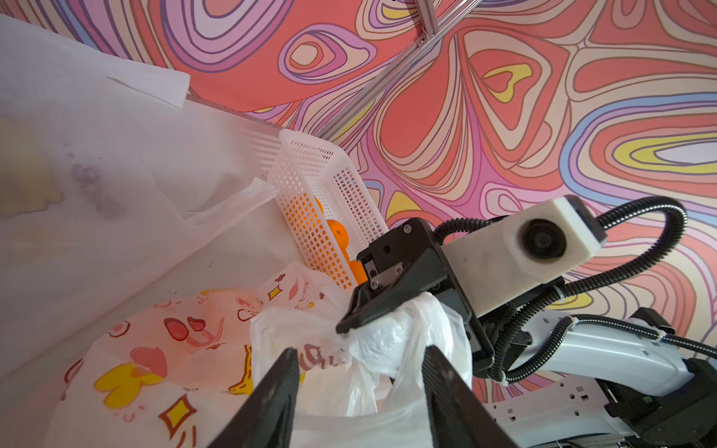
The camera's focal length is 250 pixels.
The spot at pixel x=478, y=152 sits 678mm from the camera.
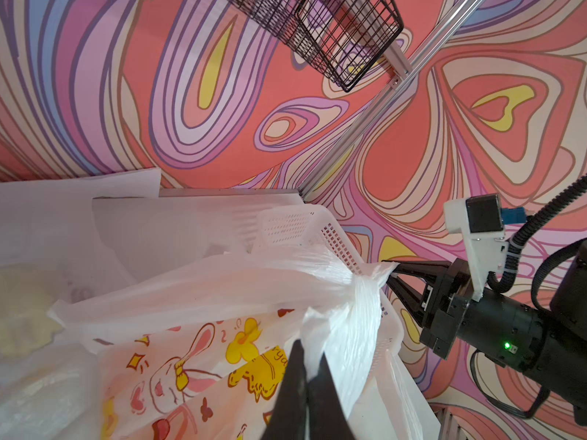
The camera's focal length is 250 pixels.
The spot at pixel x=115, y=114 sits 381mm from the camera.
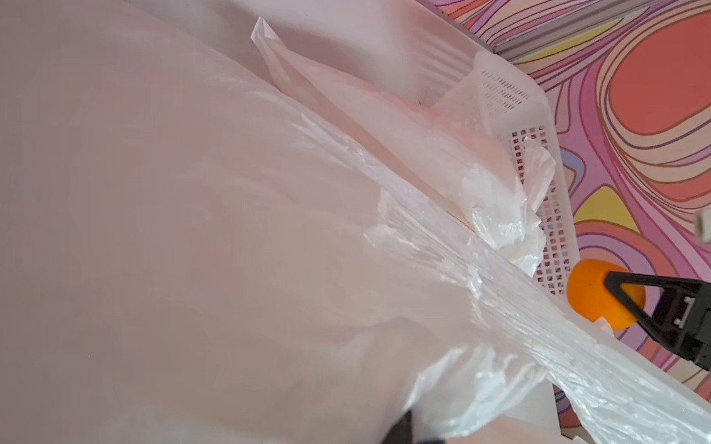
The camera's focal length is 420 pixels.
The spot at pixel x=576, y=216 sits 742mm from the camera.
